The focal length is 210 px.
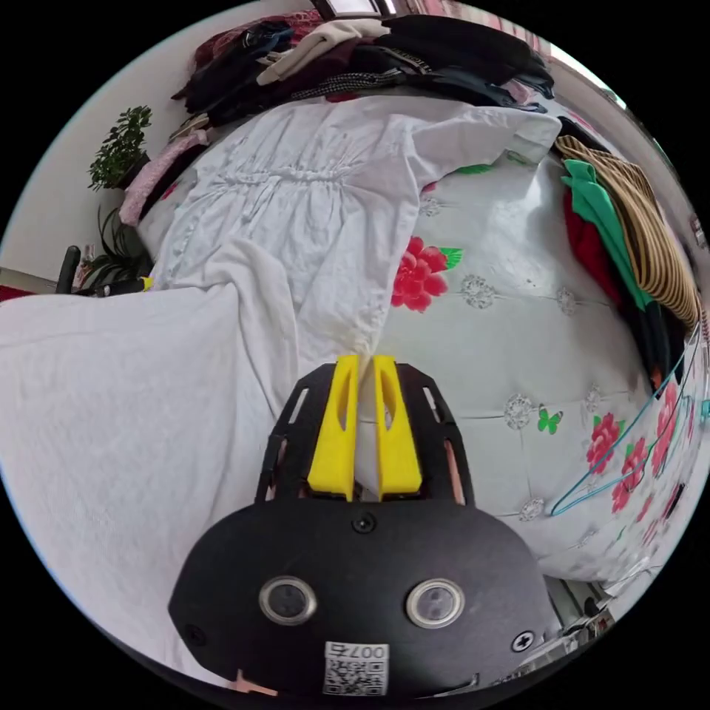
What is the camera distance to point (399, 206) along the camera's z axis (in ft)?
0.517

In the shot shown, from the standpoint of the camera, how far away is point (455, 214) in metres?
0.156

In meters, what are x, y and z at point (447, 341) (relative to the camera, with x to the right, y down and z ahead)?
(0.070, -0.016, 0.151)

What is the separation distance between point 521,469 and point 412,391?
14.4cm

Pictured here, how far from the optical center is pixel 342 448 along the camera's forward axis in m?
0.069

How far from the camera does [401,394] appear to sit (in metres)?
0.089

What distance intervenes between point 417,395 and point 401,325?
84mm

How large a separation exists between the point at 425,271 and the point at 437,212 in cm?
6.9

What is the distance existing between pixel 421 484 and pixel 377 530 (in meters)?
0.024

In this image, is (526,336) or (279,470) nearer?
(279,470)

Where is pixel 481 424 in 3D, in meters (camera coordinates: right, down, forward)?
(0.097, 0.048, 0.140)

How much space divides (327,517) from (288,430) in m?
0.038

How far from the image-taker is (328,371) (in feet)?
0.339

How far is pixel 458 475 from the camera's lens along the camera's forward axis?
59mm

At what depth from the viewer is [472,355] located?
0.146m

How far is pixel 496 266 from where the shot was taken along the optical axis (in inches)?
5.78

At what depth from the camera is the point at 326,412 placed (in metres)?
0.082

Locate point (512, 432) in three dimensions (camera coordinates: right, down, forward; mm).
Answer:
(126, 57, 134)

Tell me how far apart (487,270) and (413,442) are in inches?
6.39

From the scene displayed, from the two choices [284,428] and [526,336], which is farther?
[526,336]
